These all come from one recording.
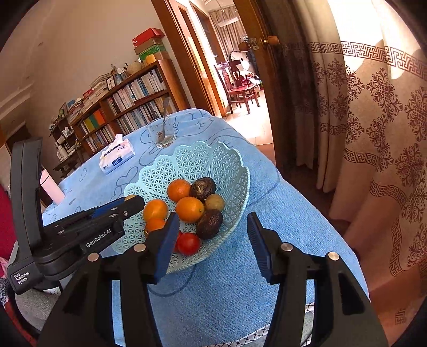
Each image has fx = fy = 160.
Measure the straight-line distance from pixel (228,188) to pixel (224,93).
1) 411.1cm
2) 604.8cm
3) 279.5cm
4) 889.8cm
3) 279.5cm
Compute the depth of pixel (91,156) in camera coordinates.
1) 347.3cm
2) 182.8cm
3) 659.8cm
2) 182.8cm
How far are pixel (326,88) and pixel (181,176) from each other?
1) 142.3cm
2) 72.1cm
2) 72.1cm
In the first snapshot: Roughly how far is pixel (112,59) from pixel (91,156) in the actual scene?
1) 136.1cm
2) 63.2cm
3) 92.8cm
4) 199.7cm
1) 136.1cm
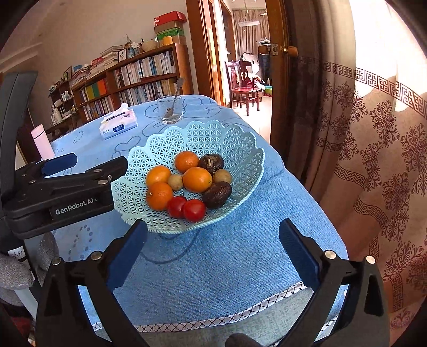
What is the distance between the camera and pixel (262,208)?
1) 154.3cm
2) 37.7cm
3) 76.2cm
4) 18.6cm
4) 18.6cm
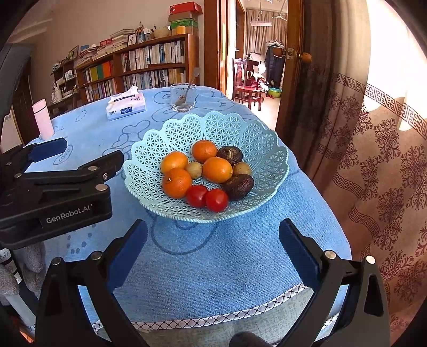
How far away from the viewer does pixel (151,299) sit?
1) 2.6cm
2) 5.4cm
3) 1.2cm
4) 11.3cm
4) 11.3cm
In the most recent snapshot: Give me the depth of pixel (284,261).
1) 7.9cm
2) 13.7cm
2) 13.7cm
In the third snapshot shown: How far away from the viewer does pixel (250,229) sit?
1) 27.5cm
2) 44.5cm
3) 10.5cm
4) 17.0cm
4) 17.0cm
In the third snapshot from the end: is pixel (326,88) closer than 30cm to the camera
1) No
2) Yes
1) No
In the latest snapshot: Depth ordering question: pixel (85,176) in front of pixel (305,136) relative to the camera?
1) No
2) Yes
2) Yes
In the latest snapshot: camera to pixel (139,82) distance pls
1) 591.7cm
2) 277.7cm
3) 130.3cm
3) 130.3cm
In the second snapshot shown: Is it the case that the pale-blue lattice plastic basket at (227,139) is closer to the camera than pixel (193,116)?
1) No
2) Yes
2) Yes
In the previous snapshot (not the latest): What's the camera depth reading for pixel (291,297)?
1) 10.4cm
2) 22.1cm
1) 10.4cm
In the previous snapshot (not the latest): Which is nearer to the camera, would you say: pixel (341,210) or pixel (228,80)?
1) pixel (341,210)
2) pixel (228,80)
1) pixel (341,210)
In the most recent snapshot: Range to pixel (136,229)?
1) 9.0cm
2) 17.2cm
1) 9.0cm
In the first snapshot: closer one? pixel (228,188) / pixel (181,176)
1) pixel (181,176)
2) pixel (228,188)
2) pixel (228,188)
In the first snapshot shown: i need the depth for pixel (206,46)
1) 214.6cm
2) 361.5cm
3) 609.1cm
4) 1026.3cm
1) 214.6cm
